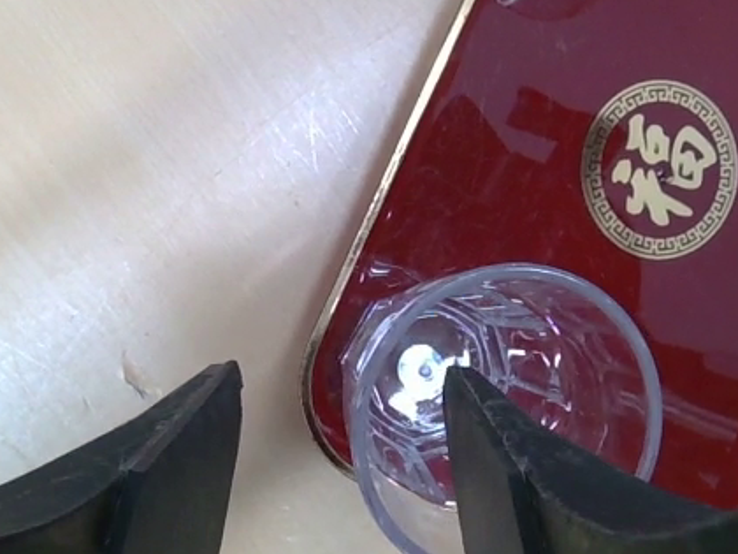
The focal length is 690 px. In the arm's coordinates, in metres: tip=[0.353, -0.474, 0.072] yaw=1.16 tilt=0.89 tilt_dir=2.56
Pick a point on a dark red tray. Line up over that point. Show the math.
Dark red tray: pixel (728, 48)
Spot straight below the gripper: (317, 361)
Gap right in the image ≈ 0.131 m
Gap up in the image ≈ 0.095 m
Image right, in the arm's axes = (cos(yaw), sin(yaw)) = (cos(1.16), sin(1.16)) = (0.399, 0.917)
Image up, in the arm's axes = (-sin(yaw), cos(yaw)) = (-0.917, 0.399)
Move = gap right * image right + gap up * image up = 0.131 * (0.399, 0.917) + 0.095 * (-0.917, 0.399) = (-0.035, 0.158) m
New position = tip + move = (0.353, -0.474) + (-0.035, 0.158) = (0.318, -0.316) m
Distance to move = sqrt((-0.035)^2 + 0.158^2) = 0.162 m
Lined up already (within 0.02 m)? 0.162 >= 0.02, so no
